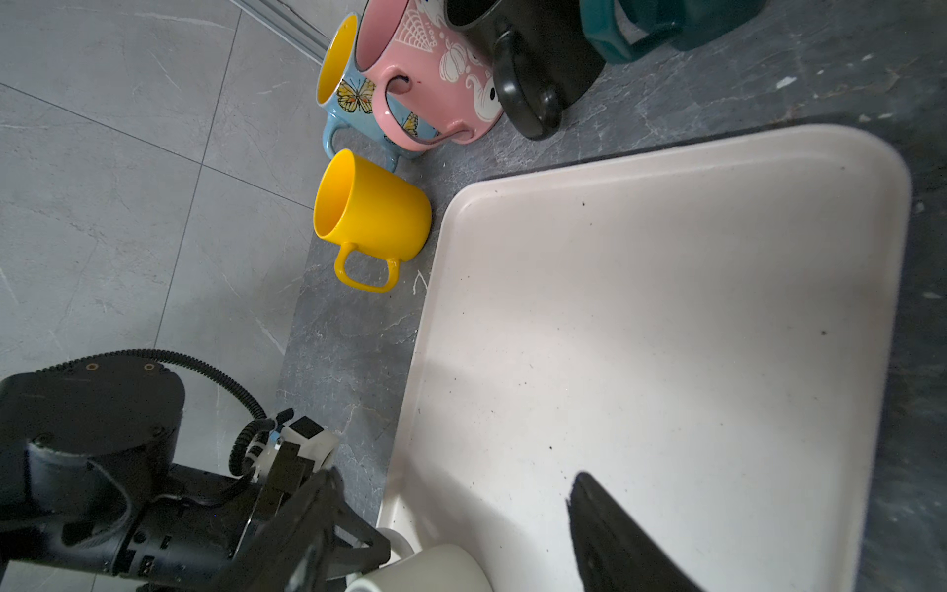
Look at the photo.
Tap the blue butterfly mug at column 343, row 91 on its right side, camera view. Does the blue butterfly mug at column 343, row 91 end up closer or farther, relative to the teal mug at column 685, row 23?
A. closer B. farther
B.
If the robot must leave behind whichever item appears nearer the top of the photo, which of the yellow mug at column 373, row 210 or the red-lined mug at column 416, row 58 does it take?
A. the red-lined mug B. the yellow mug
B.
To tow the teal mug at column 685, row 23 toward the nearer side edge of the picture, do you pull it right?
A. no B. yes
B.
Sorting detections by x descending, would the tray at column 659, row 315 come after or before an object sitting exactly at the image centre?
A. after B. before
B.
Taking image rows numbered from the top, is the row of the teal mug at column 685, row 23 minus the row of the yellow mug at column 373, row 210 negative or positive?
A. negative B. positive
A.
